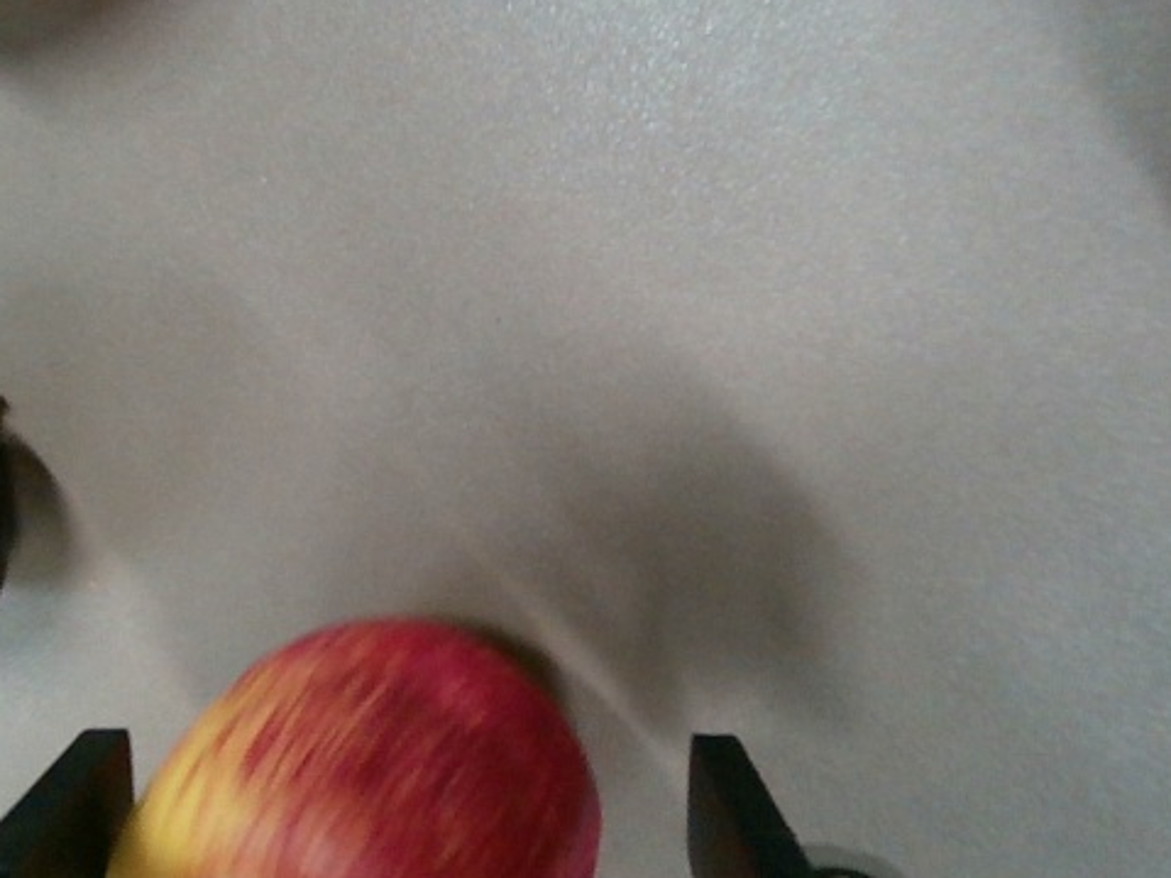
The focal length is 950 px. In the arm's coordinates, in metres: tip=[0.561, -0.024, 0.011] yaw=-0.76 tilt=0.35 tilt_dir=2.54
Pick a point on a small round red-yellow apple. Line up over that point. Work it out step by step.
Small round red-yellow apple: pixel (367, 830)
Where the gripper would land: (446, 740)
Gap right in the picture ≈ 0.014 m (as if seen from straight overhead; perspective puts the point's pixel left of the landing spot)
Gap up in the picture ≈ 0.019 m (as if seen from straight overhead; perspective puts the point's pixel below the landing spot)
Picture right, in the arm's axes = (cos(yaw), sin(yaw)) = (cos(-0.76), sin(-0.76)) = (0.725, -0.689)
Picture up, in the arm's axes = (-sin(yaw), cos(yaw)) = (0.689, 0.725)
Move = gap right × picture right + gap up × picture up = 0.014 × (0.725, -0.689) + 0.019 × (0.689, 0.725) = (0.023, 0.004) m
New position = tip + move = (0.561, -0.024) + (0.023, 0.004) = (0.584, -0.020) m
Length of the move = √(0.023² + 0.004²) = 0.023 m
Lined up before the move (within 0.02 m)? 0.023 ≥ 0.02, so no
